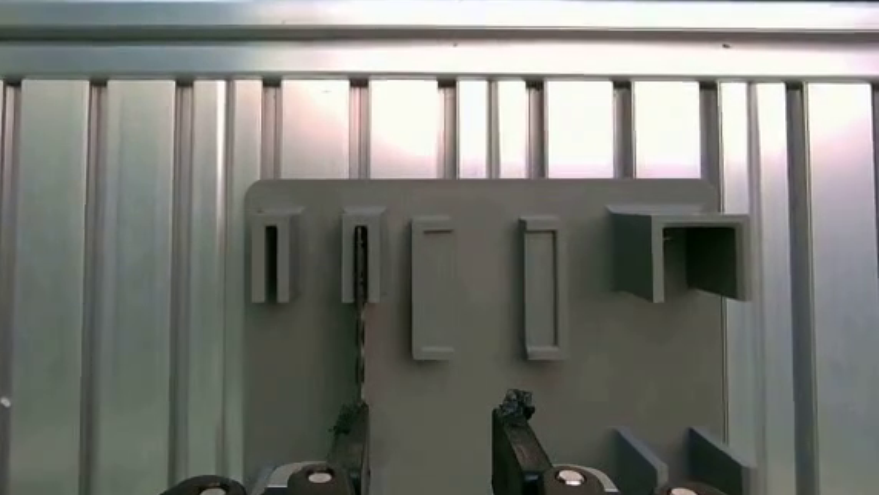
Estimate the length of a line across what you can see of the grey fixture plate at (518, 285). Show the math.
True span ≈ 20.7 cm
Edges: (248, 352), (723, 352)
Span in pixels = 723 - 248 = 475 px
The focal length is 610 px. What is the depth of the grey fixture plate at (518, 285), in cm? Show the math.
Depth = focal length × true span / span in pixels = 610 × 20.7 / 475 = 26.6 cm
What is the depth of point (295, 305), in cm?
26.3
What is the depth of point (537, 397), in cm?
26.2
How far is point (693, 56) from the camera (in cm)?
27.7
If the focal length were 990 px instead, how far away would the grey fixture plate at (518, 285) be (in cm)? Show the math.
Depth = focal length × true span / span in pixels = 990 × 20.7 / 475 = 43.1 cm
